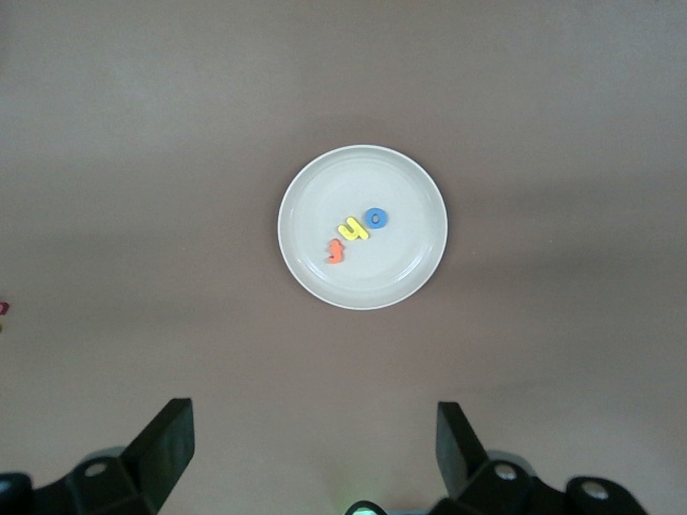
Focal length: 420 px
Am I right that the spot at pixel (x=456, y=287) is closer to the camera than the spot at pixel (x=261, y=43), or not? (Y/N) N
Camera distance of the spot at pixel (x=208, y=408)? 60.4 cm
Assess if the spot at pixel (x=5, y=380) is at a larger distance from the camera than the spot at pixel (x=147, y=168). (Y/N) Y
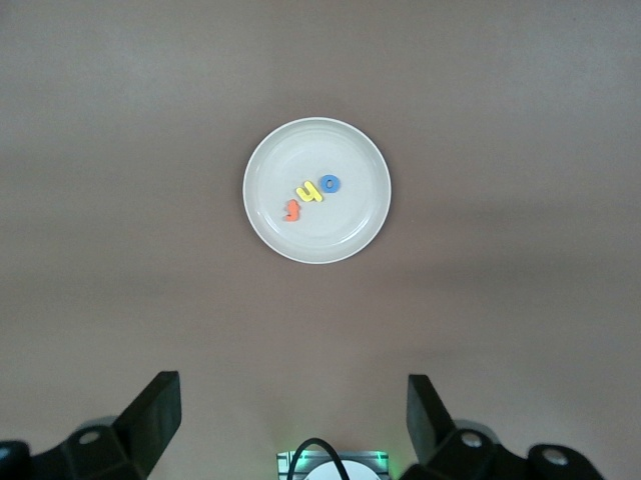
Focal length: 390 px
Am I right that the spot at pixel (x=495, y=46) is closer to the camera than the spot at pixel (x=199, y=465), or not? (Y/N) Y
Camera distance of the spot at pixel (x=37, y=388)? 65.0 cm
